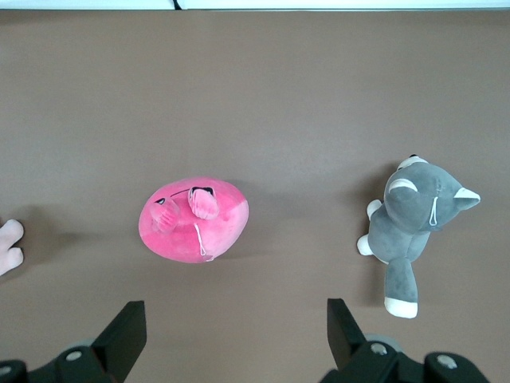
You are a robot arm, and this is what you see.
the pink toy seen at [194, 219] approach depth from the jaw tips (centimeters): 29.7
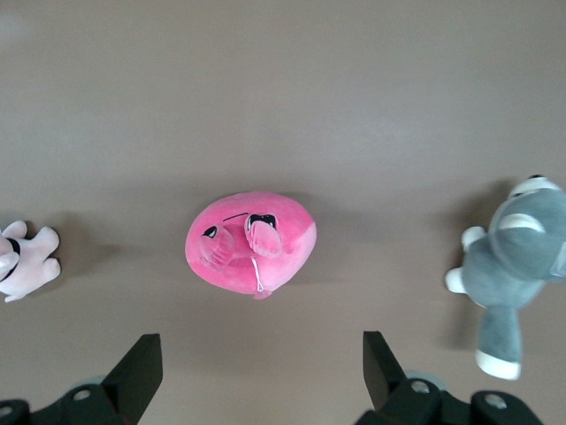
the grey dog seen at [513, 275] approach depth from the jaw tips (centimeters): 27.7
